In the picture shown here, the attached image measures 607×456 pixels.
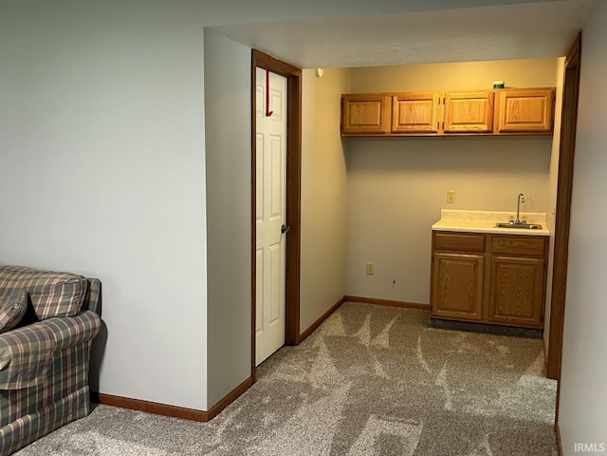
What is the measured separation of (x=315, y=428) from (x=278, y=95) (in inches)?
86.3

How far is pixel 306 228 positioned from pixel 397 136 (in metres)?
1.35

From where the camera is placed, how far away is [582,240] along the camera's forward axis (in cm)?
234

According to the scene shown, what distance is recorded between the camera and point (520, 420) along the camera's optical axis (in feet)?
10.1

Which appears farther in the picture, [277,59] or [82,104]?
[277,59]

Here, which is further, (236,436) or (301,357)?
(301,357)

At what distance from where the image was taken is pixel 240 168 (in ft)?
10.6

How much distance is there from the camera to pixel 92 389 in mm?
3229

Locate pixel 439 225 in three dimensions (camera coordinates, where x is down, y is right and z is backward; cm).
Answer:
(-2, 113, -476)

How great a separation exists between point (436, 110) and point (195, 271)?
9.31 feet

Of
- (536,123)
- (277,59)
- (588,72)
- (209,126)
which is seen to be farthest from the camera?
(536,123)

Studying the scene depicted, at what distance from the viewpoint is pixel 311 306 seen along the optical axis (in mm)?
4590

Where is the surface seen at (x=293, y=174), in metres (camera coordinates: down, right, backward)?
(-0.39, -0.07, -4.12)

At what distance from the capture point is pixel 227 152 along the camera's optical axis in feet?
10.1

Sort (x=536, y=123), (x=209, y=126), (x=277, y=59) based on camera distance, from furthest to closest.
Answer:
(x=536, y=123) → (x=277, y=59) → (x=209, y=126)

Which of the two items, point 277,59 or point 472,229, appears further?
point 472,229

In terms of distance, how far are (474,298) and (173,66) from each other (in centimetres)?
304

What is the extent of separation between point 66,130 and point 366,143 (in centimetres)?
299

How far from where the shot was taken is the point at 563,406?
2.71 m

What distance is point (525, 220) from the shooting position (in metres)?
4.96

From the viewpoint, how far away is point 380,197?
544 cm

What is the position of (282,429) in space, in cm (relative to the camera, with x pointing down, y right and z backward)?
(103, -11, -293)

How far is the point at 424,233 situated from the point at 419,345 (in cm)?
133
